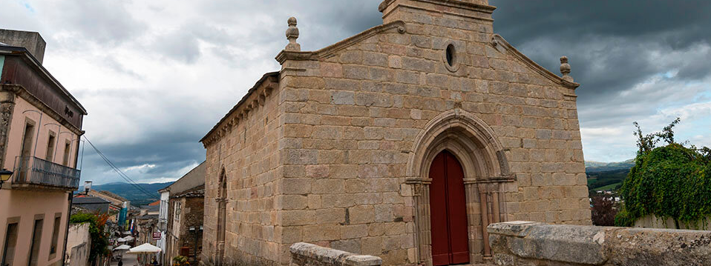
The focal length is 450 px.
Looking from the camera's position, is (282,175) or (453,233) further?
(453,233)

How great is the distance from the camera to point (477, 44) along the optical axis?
9698 mm

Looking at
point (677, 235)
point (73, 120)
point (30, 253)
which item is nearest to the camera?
point (677, 235)

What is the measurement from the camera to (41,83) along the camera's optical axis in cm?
1187

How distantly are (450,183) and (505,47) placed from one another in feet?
11.0

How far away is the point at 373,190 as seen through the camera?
814cm

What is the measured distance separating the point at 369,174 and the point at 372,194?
0.37m

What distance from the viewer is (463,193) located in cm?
950

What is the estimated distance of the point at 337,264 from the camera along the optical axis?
19.5 ft

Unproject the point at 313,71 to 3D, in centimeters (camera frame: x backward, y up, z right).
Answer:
(-810, 111, -75)

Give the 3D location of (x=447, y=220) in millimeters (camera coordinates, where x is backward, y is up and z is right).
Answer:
(-9167, -1811, 1904)

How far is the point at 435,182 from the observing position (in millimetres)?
9215

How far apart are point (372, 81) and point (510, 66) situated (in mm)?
3509

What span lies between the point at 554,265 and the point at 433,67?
18.3 feet

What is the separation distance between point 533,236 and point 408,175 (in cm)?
407

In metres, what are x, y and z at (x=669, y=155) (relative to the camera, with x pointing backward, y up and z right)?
(-11.65, -0.62, 8.48)

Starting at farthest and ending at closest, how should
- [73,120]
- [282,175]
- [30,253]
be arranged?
1. [73,120]
2. [30,253]
3. [282,175]

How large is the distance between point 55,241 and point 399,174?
12.4m

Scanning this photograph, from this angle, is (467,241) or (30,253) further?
(30,253)

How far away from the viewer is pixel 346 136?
8.13 metres

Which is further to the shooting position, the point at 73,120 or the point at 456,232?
the point at 73,120

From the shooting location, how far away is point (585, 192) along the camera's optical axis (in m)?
10.0

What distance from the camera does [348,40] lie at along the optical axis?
842 centimetres
